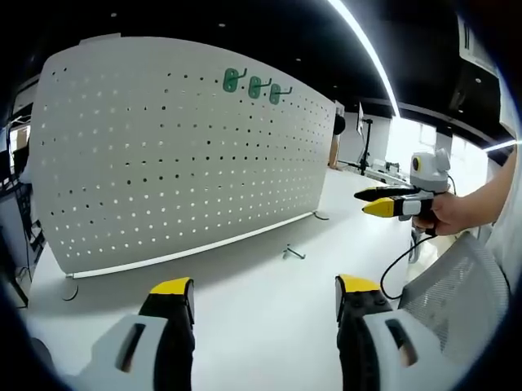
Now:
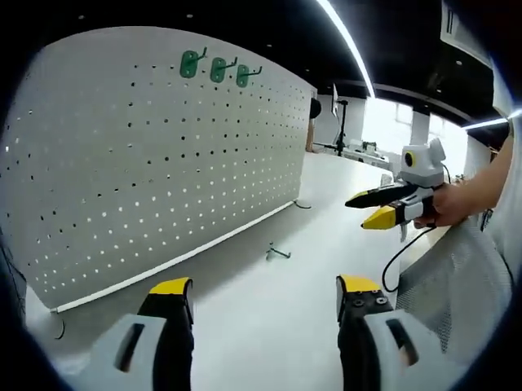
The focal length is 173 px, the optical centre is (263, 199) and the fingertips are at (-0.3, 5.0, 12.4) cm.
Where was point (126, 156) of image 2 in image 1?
[152, 152]
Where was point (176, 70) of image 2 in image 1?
[220, 84]
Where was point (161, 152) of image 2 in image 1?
[189, 153]
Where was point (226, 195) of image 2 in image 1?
[244, 199]
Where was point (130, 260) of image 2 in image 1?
[147, 243]
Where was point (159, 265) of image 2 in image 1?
[175, 253]
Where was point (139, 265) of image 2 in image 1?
[155, 249]
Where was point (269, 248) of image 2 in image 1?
[286, 248]
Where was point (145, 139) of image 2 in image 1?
[174, 140]
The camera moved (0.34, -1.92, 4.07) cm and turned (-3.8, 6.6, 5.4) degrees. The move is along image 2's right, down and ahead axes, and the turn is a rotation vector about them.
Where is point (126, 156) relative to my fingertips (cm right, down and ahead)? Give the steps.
In image 1: (152, 152)
Lens distortion: too large to triangulate
Depth by eye ≈ 15.7 cm
Right of the camera ≈ -16.7 cm
Down from the camera ≈ -5.2 cm
From the fingertips = (right, down, depth) - fingertips = (-16.7, -5.2, 15.7) - (-0.3, 5.0, 12.4) = (-16.4, -10.2, 3.3) cm
Would closing now pinch that exact spot? no
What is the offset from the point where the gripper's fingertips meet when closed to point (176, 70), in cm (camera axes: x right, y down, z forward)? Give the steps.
In image 1: (220, 84)
Lens distortion: too large to triangulate
Depth by eye ≈ 16.0 cm
Right of the camera ≈ -11.5 cm
Down from the camera ≈ -17.1 cm
From the fingertips = (right, down, depth) - fingertips = (-11.5, -17.1, 16.0) - (-0.3, 5.0, 12.4) = (-11.2, -22.1, 3.6) cm
Would closing now pinch that exact spot? no
